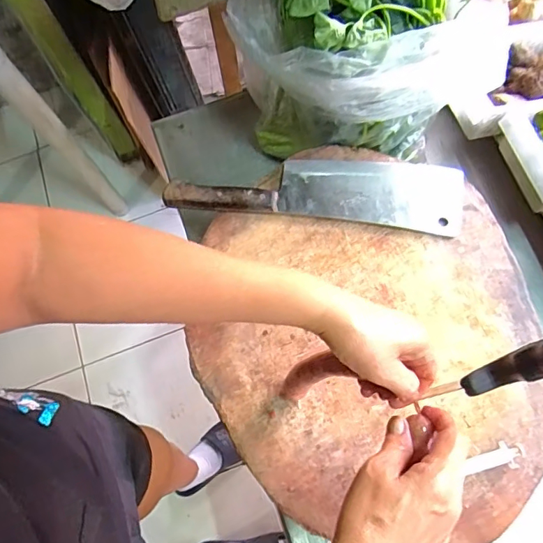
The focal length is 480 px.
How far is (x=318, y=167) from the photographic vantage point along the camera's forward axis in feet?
2.001

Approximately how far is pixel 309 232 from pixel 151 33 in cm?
85.8

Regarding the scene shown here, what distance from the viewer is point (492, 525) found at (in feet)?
1.545

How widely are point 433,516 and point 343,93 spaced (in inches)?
16.89

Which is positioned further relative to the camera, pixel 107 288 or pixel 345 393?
pixel 345 393

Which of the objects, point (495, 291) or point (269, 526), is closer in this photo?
point (495, 291)

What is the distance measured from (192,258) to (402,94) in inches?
12.98

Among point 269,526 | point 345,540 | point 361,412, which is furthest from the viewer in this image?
point 269,526

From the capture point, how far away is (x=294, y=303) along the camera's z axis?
0.355 meters

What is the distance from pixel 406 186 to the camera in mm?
595

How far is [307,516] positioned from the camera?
0.483 meters

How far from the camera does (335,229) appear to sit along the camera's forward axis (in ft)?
1.930

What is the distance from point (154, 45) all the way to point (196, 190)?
2.607 ft

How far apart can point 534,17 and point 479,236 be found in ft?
1.192

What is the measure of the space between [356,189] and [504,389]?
0.926 ft

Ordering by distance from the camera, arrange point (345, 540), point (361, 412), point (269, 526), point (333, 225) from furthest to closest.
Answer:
point (269, 526)
point (333, 225)
point (361, 412)
point (345, 540)

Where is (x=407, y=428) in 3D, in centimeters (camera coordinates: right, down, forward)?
(11.0, 12.7, 38.7)

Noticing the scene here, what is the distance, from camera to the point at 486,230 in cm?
57.2

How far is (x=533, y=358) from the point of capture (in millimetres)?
296

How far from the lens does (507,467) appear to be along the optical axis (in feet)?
1.584

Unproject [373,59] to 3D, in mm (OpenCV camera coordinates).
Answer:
(108, -225, 508)

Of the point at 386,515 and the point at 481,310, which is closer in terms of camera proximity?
the point at 386,515

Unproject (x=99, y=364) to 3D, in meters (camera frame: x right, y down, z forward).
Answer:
(-0.471, 0.255, 1.308)
